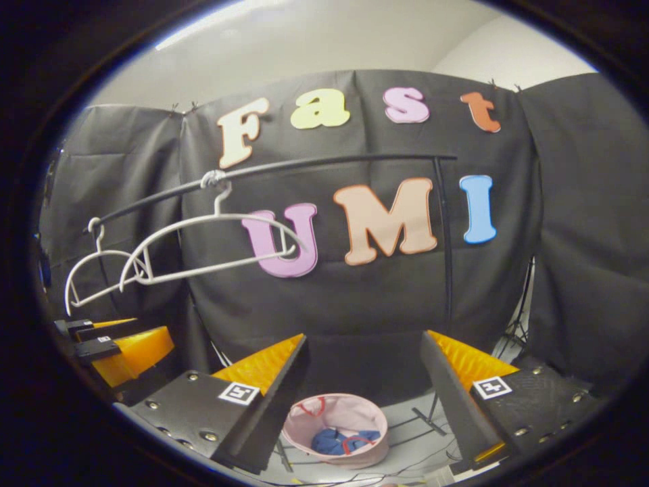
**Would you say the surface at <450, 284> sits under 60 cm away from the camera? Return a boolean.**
True

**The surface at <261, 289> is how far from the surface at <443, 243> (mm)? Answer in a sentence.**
The surface at <261, 289> lies at a distance from the surface at <443, 243> of about 729 mm.

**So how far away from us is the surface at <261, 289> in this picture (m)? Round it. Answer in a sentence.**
From the viewpoint of this photo, the surface at <261, 289> is 0.82 m away.

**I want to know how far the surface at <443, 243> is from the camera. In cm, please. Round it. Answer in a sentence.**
From the viewpoint of this photo, the surface at <443, 243> is 72 cm away.

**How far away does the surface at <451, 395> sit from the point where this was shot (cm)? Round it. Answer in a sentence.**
The surface at <451, 395> lies at roughly 6 cm from the camera.

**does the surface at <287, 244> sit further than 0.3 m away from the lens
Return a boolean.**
True

